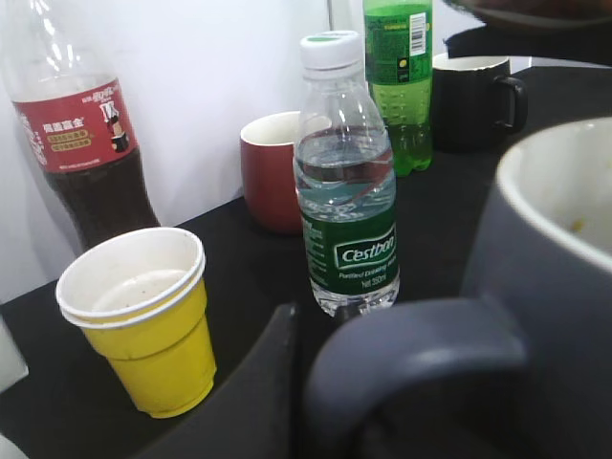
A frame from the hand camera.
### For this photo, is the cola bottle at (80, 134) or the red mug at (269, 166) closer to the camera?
cola bottle

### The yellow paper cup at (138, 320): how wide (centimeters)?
5.8

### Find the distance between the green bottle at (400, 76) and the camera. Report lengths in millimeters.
415

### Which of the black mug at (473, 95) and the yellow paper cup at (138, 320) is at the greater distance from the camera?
black mug

